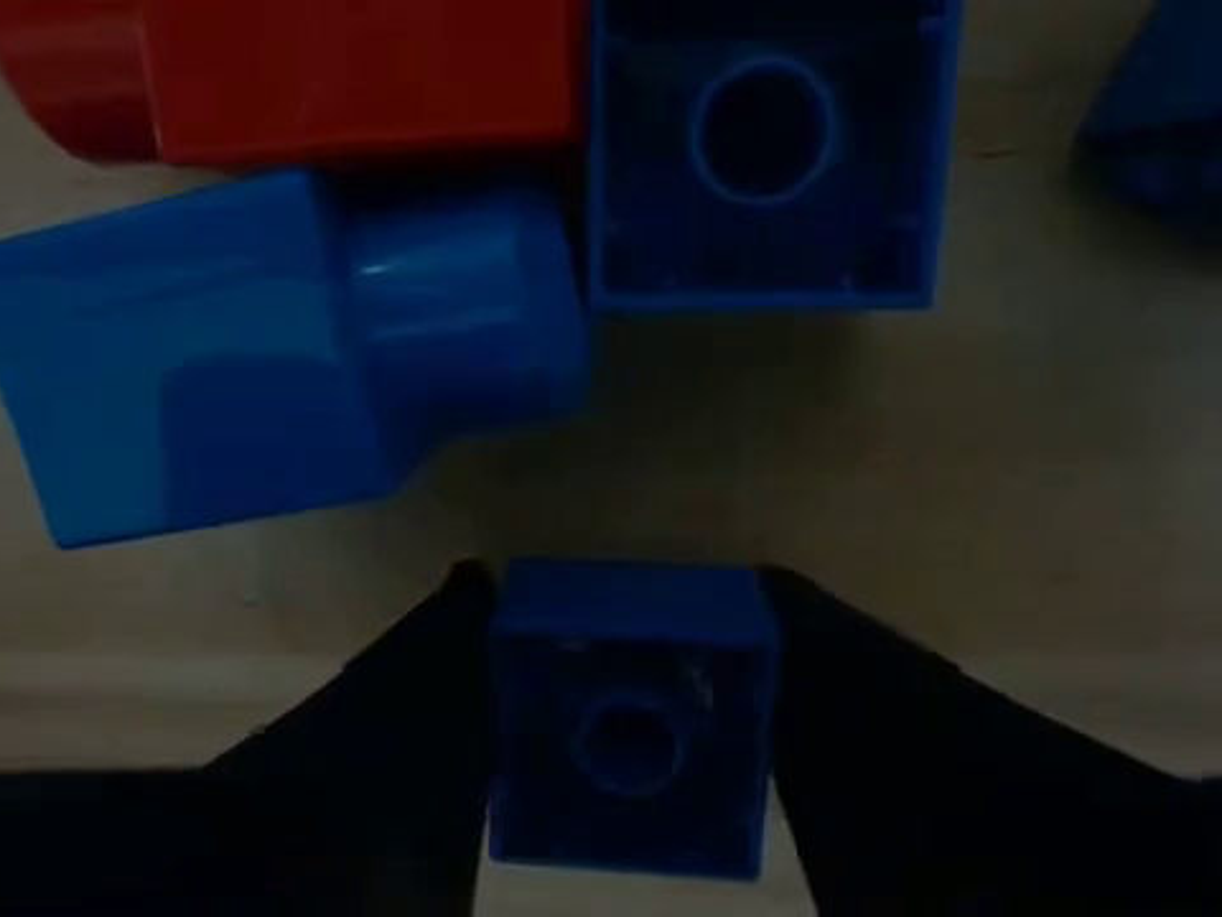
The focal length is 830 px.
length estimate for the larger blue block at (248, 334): 5.4 centimetres.
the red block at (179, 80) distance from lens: 6.5 centimetres.
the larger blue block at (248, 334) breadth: 2.9 centimetres.
